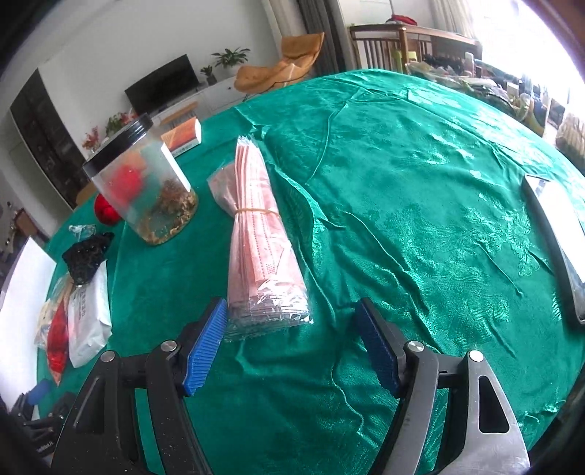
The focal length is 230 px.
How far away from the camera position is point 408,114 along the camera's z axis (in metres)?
0.245

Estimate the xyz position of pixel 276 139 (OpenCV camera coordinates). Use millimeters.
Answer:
(-16, -128, 263)

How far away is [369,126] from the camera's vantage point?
240mm

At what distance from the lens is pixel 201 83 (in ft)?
6.864

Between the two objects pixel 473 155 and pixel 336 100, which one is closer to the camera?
pixel 473 155

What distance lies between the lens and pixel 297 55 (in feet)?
5.329

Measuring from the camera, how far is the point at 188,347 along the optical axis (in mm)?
72

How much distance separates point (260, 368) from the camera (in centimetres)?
11.0

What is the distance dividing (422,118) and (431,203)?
17.6 cm

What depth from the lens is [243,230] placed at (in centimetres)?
13.7

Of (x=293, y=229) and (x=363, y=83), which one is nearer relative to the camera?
(x=293, y=229)

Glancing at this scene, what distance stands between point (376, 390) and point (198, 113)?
2911 millimetres

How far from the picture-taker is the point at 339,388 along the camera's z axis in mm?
93

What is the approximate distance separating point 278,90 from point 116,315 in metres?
0.560

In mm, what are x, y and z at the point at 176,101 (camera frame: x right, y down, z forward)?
(-1396, -1741, 2123)

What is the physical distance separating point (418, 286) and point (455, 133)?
0.222 meters

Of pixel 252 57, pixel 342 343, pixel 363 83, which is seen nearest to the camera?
pixel 342 343
